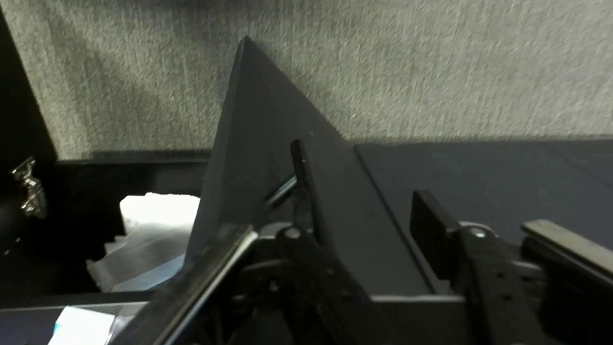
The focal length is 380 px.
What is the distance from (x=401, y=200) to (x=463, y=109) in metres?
0.479

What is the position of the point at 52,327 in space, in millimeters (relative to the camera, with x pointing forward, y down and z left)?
(442, 185, 303)

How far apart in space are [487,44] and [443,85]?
129mm

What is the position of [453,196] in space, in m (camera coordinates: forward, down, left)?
(0.629, 0.040, -0.245)

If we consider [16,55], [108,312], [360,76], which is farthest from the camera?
[360,76]

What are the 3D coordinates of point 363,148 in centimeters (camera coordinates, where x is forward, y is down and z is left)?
(78.2, -4.9, -11.7)

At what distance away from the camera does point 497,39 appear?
882mm

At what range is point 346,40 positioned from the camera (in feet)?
2.787

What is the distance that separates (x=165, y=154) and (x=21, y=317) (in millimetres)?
547

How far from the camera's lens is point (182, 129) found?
91.0 centimetres

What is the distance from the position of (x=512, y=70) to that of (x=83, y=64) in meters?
0.991

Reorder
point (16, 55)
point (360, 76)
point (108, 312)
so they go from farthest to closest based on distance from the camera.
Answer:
point (360, 76)
point (16, 55)
point (108, 312)

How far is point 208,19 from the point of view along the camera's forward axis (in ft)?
2.624

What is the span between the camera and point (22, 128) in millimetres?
689

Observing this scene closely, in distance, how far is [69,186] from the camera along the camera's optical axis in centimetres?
76.5

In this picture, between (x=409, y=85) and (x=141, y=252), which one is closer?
(x=141, y=252)

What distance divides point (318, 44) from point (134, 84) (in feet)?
1.391

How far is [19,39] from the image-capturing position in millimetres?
778

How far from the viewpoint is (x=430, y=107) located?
948 millimetres

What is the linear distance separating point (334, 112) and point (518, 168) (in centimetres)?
41.6

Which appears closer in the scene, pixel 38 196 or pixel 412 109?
pixel 38 196

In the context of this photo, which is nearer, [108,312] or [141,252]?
[108,312]

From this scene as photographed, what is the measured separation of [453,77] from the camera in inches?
36.12
